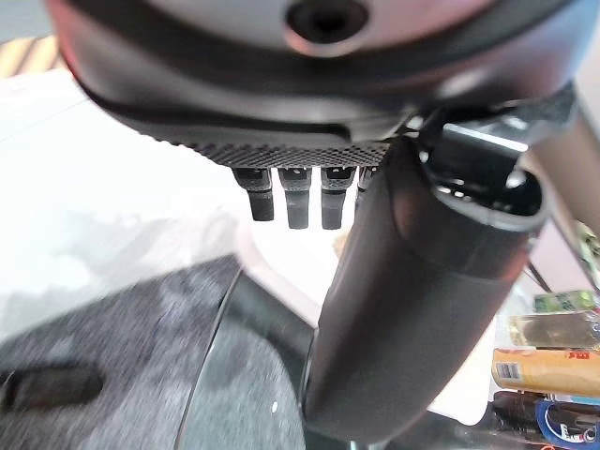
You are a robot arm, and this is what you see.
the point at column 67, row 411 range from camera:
44.8 cm.
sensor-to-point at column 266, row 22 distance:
4.6 cm.
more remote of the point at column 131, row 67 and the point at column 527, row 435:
The point at column 527, row 435.
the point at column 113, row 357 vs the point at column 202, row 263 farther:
The point at column 202, row 263.
